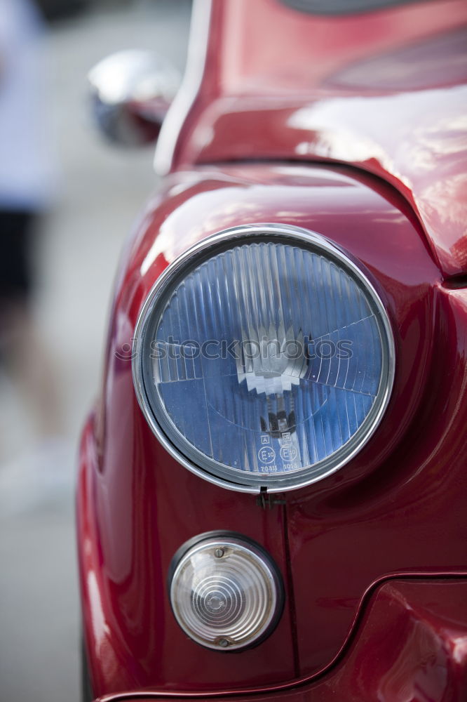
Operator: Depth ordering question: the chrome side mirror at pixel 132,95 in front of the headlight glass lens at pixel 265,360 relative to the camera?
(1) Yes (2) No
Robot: 2
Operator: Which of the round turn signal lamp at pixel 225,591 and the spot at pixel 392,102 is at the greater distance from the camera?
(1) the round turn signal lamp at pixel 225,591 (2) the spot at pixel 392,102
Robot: 2
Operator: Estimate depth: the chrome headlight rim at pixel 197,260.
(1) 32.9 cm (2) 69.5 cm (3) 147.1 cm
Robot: 2
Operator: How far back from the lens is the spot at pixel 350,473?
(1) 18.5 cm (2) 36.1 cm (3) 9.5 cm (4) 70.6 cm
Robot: 4
